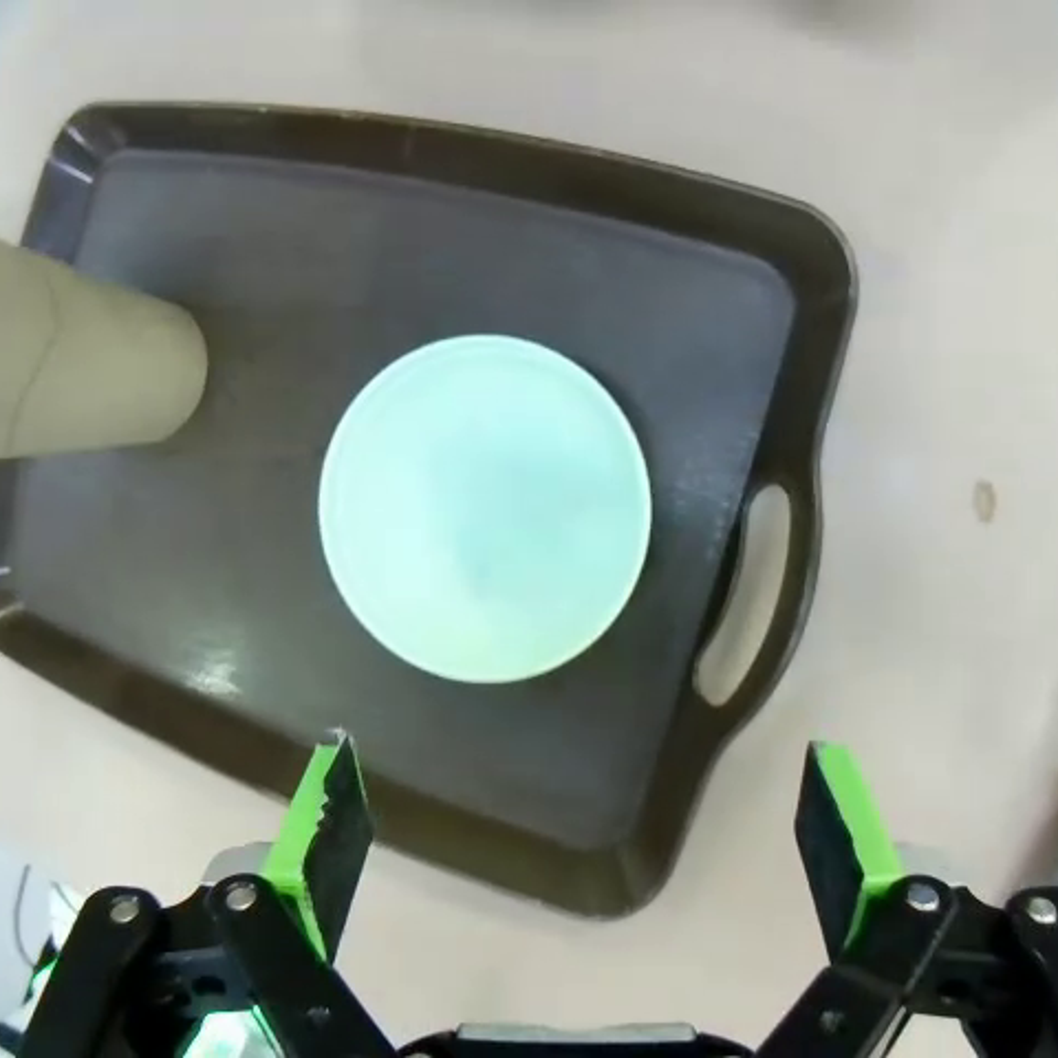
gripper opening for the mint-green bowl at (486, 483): 11.5 centimeters.
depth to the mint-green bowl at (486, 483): 28.7 centimeters.
